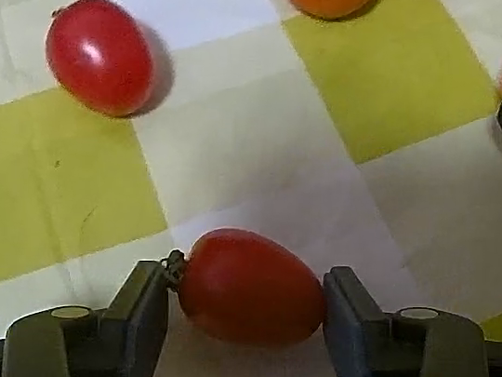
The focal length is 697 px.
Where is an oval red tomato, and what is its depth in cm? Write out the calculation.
Pixel: (251, 286)
Edge pixels: (236, 345), (271, 239)
Apparent span = sqrt((271 - 236)^2 + (345 - 239)^2) = 112 px
Real span ≈ 2.4 cm
Distance = focal length * real span / apparent span = 697 * 2.4 / 112 = 14.9 cm
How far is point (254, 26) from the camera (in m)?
0.227
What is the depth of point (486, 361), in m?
0.095
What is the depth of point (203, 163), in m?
0.201
